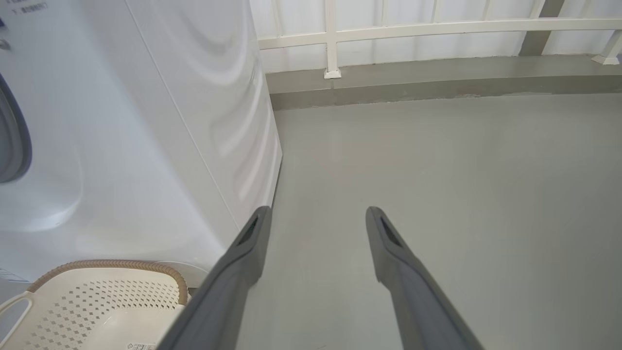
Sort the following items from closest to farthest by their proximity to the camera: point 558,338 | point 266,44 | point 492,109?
point 558,338 < point 492,109 < point 266,44

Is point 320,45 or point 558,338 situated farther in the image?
point 320,45

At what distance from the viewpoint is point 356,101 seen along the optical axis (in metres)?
1.021

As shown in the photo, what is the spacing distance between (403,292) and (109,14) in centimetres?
27.0

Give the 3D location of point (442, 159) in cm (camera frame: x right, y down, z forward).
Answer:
(40.6, -10.8, 72.1)

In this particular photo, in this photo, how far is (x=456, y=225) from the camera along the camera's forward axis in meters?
0.551

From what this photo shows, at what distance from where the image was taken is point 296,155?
814 millimetres

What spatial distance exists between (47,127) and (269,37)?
1.043m

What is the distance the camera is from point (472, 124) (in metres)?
0.836

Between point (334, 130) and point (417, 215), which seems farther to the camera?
point (334, 130)

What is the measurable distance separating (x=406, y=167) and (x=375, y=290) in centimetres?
39.6

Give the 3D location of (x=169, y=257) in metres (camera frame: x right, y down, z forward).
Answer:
(-0.227, 0.101, 0.386)

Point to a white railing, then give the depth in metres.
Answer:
[437, 26], 0.951 metres

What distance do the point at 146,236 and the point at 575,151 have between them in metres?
1.111

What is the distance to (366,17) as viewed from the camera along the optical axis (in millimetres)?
994

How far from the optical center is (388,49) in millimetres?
1133

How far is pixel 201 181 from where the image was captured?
30.5 cm

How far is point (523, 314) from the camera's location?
1.329 feet
